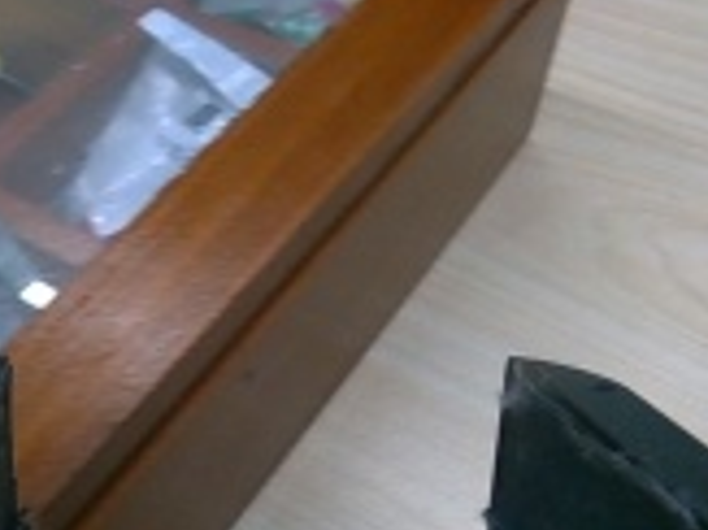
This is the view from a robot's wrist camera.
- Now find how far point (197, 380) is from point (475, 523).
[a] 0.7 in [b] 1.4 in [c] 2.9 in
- [c]
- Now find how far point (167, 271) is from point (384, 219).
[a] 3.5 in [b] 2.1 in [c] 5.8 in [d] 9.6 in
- [b]
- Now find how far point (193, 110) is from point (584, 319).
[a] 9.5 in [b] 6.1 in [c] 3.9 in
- [c]
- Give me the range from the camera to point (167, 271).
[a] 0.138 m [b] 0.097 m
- [a]
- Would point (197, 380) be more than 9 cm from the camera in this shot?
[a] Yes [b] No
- [a]
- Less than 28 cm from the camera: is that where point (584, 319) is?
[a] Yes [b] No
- [a]
